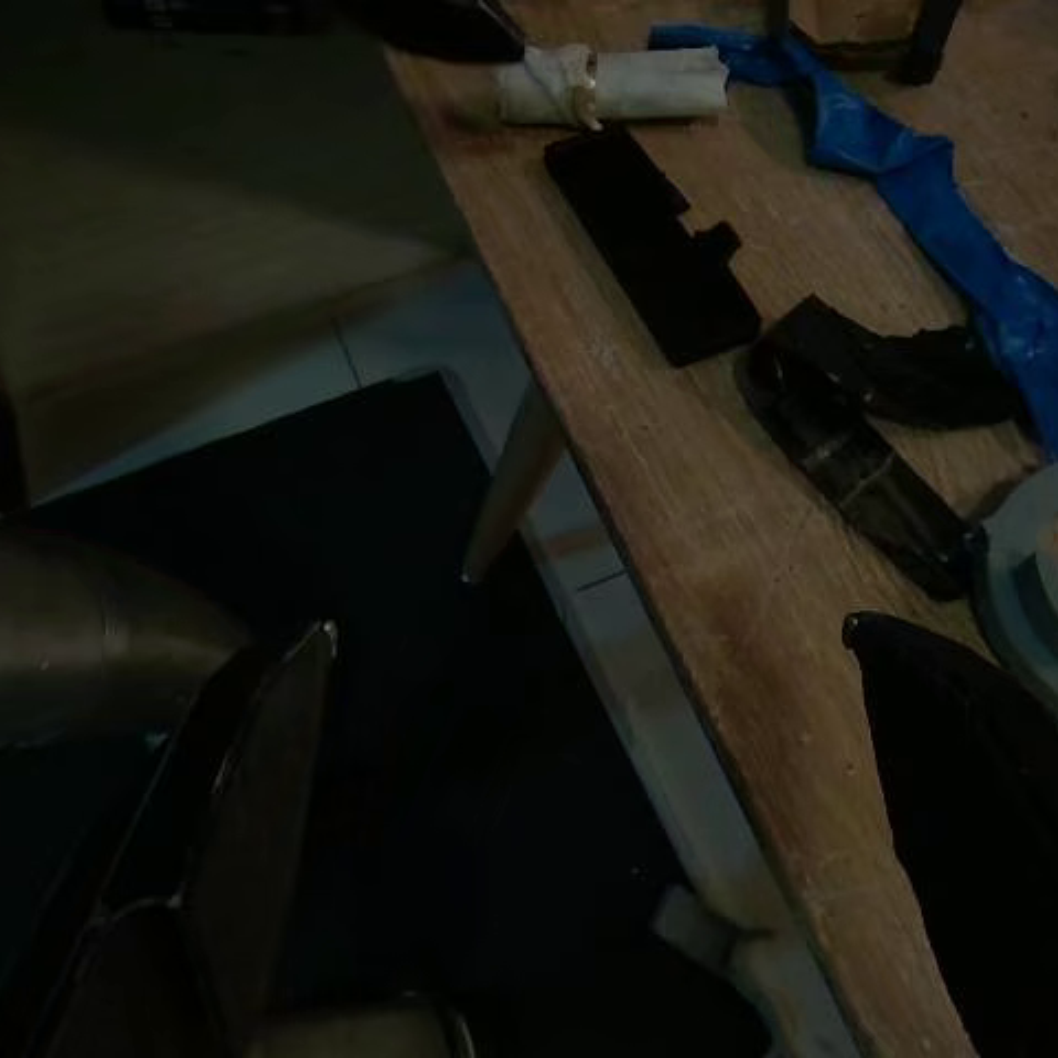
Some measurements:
- The spot occupied by the blue tape strip at pixel (1041, 340) is where the black scrap at pixel (688, 298) needs to end up; what move in the camera's left/right, up/down and forward/back directions gets it there? Measure in centimeters. Round it.
= right 10 / down 1 / back 1
- The blue tape strip doesn't move. Which way, right or left, does the small white roll need to travel in the image to reach it?
= right
- To reach the small white roll, which vertical direction in the picture must the blue tape strip travel?
= up
